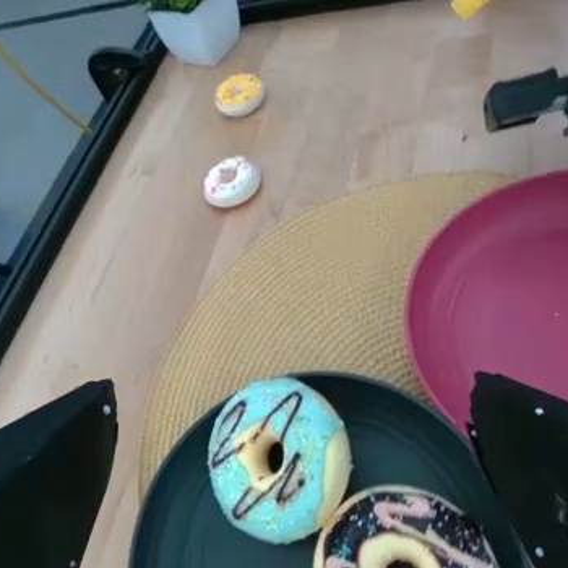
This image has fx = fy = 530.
Question: Shooting from very close at one fixed distance, which of the teal donut at pixel (279, 448) or the white donut at pixel (232, 177) would need more photos stitched together to cover all of it?
Answer: the teal donut

Question: Is it a mistake to think the teal donut at pixel (279, 448) is larger in real life than the white donut at pixel (232, 177)?
Answer: no

